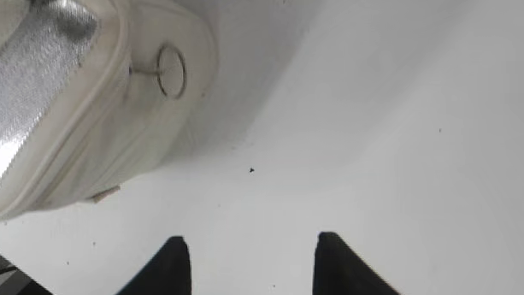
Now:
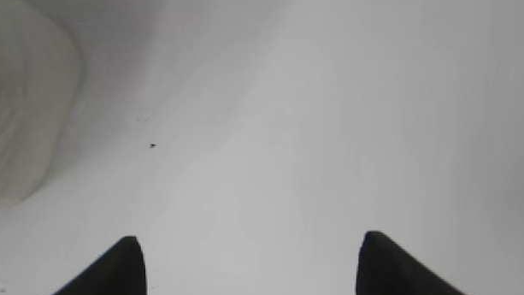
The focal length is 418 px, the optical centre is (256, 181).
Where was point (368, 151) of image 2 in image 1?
[452, 247]
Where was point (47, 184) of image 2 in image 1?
[141, 173]
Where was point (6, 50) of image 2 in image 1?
[125, 101]
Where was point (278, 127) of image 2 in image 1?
[366, 192]
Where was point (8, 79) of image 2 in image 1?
[123, 122]
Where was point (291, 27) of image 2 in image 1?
[419, 95]
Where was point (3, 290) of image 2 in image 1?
[87, 244]
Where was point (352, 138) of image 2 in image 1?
[440, 229]
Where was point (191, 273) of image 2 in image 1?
[241, 289]
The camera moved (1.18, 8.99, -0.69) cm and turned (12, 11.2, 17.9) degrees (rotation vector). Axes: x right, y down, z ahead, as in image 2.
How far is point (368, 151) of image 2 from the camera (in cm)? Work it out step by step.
Same point in image 1: (452, 247)
Lens distortion: small
Without the rotation = (452, 247) rotated by (-12, -11.2, -17.9) degrees = (390, 281)
Disparity in y = 281 − 151 = 130 px
Pixels from centre = 281 − 181 = 100 px
Depth = (focal length × move down − pixels from centre × move ahead) / disparity = (418 × 8.99 − 100 × (-0.69)) / 130 = (3757.82 − (-69)) / 130 = 3826.82 / 130 = 29.4 cm
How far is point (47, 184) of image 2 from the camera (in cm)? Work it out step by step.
Same point in image 1: (141, 173)
Lens distortion: small
Without the rotation = (141, 173) rotated by (-12, -11.2, -17.9) degrees = (61, 317)
Disparity in y = 317 − 184 = 133 px
Pixels from centre = 317 − 181 = 136 px
Depth = (focal length × move down − pixels from centre × move ahead) / disparity = (418 × 8.99 − 136 × (-0.69)) / 133 = (3757.82 − (-93.84)) / 133 = 3851.66 / 133 = 29.0 cm
